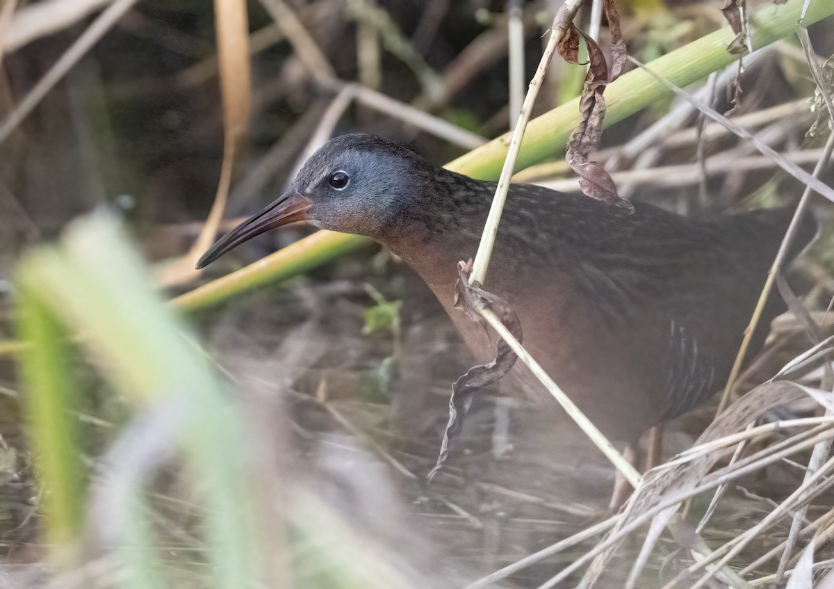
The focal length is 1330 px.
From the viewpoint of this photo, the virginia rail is 429 mm away.
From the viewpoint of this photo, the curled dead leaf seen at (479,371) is 348 mm away.
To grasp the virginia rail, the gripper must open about 64 mm.
